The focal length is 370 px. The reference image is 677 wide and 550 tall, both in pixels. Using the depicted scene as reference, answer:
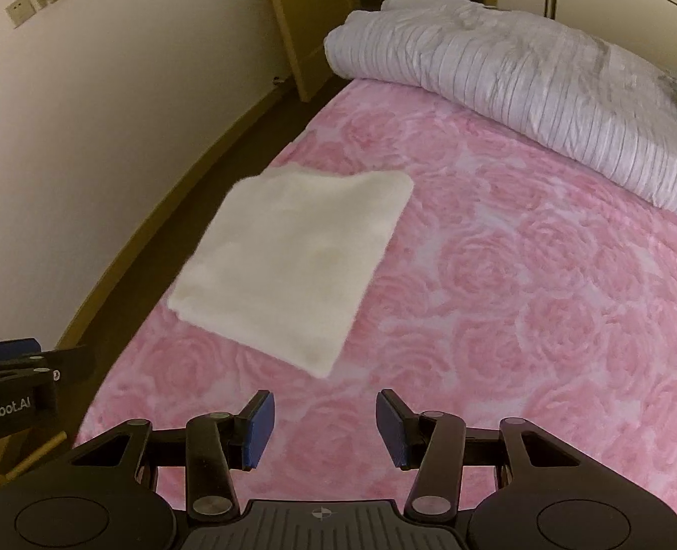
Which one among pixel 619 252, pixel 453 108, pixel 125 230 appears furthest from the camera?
pixel 125 230

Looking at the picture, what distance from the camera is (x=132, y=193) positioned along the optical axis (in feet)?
3.621

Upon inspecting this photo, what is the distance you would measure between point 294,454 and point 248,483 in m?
0.062

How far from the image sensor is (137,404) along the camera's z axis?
403mm

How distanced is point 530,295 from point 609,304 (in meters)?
0.125

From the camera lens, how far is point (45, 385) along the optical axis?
4.45 inches

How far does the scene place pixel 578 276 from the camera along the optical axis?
1.460ft

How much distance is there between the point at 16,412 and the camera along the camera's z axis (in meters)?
0.095

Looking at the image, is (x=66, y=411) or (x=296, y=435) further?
(x=66, y=411)

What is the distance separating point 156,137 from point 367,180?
3.050ft

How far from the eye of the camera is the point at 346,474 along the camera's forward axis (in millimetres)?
348

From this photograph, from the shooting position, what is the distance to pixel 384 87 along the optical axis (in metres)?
0.690

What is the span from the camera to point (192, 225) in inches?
49.06

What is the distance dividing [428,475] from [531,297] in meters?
0.443

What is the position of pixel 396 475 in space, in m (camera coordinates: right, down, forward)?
(0.062, 0.205, 0.343)

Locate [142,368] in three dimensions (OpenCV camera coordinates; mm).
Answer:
(-258, 118, 431)

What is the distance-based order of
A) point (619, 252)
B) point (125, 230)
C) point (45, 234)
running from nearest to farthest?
point (619, 252) → point (45, 234) → point (125, 230)

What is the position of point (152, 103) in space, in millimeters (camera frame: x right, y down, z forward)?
(-587, -574, 1012)

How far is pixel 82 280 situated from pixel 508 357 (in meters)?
1.231

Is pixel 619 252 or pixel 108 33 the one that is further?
pixel 108 33

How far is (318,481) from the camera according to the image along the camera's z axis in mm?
348

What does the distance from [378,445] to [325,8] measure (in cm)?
165.9

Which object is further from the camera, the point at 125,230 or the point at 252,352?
the point at 125,230
